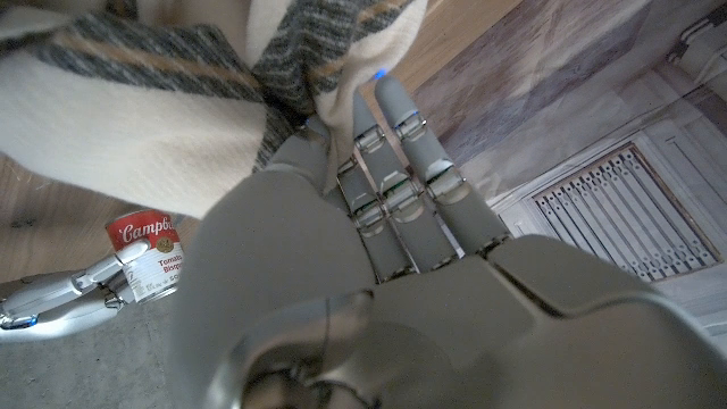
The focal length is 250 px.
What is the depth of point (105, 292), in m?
0.33
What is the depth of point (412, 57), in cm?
44.4
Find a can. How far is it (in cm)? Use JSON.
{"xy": [152, 270], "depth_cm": 30.6}
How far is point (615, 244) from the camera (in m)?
0.39
